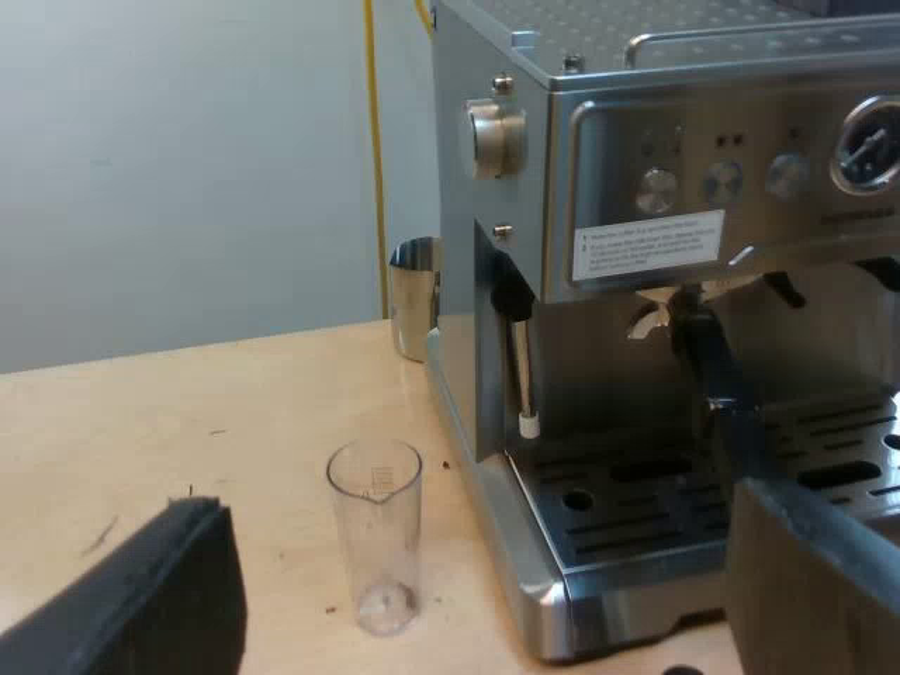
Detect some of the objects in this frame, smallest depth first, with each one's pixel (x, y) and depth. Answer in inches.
1. black portafilter: [727, 408]; 14.1 in
2. silver espresso machine: [670, 229]; 14.7 in
3. black portafilter: [512, 298]; 19.1 in
4. clear plastic measuring cup: [376, 484]; 19.1 in

